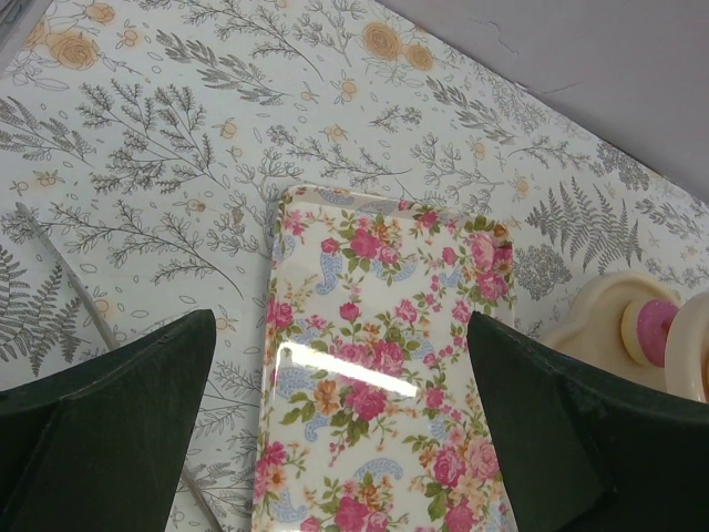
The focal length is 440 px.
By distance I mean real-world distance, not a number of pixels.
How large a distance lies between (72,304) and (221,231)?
108mm

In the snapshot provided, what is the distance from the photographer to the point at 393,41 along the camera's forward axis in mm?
412

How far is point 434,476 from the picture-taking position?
13.29 inches

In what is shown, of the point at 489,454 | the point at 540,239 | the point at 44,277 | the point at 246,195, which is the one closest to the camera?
the point at 44,277

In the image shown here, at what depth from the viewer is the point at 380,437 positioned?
0.33 meters

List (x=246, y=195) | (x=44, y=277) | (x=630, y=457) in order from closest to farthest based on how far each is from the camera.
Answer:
(x=630, y=457), (x=44, y=277), (x=246, y=195)

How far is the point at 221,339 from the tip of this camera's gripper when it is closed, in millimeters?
183

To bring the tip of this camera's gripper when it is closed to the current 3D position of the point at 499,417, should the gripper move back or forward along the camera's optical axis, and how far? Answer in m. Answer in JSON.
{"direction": "back", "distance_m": 0.029}

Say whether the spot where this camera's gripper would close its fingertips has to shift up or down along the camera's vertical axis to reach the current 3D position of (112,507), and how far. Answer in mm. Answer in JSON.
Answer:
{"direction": "down", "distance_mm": 29}

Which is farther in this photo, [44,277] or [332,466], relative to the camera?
[332,466]

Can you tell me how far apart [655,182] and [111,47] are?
0.57 m

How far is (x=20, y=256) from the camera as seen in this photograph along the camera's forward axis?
277mm

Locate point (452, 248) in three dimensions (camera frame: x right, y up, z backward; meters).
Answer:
(0.094, 0.019, -0.385)

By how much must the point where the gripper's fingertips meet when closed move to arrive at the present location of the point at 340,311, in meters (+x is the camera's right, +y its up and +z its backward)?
(-0.003, -0.014, -0.188)

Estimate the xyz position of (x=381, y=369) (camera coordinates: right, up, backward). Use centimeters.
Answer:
(2.8, -7.8, -33.9)

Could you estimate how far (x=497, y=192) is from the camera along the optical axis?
0.42 meters

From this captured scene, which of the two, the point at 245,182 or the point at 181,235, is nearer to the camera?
the point at 181,235

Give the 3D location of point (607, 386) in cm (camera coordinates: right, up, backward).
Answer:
(5.1, -2.3, -8.3)

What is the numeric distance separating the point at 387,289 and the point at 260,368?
0.12 metres

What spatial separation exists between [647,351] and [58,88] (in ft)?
1.78

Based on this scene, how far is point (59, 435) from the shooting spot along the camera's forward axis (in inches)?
2.71

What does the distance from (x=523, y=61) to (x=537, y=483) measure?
0.44m

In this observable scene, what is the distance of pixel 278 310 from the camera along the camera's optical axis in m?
0.32

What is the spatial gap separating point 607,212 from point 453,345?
0.25 m

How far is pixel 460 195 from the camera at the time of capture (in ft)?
1.32

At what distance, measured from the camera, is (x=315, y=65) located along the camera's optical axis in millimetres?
378

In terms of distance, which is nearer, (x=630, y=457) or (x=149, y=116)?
(x=630, y=457)
